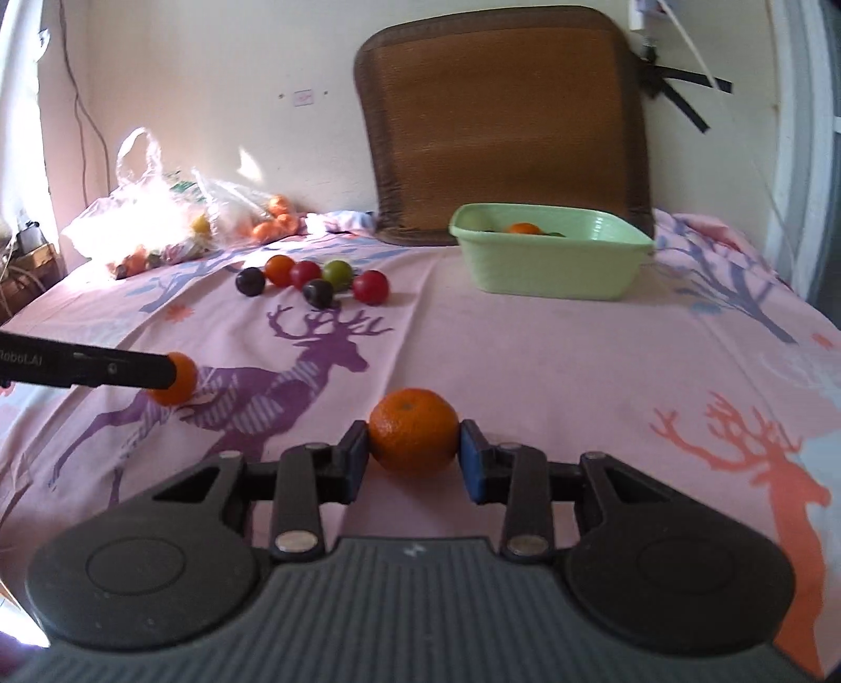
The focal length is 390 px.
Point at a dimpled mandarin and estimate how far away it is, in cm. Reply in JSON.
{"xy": [413, 431], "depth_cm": 11.9}
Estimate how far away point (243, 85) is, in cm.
48.6
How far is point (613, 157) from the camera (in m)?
0.418
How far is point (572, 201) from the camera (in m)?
0.462
